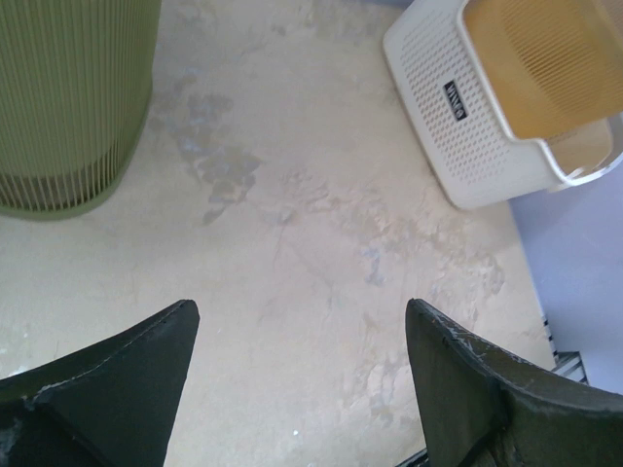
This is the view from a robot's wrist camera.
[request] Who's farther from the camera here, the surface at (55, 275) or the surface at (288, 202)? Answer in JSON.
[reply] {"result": "surface at (288, 202)"}
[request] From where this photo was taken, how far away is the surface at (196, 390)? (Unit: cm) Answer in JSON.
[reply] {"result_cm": 45.5}
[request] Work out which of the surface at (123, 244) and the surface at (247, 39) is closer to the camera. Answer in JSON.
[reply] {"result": "surface at (123, 244)"}
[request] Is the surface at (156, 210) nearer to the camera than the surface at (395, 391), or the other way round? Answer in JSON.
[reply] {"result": "surface at (156, 210)"}
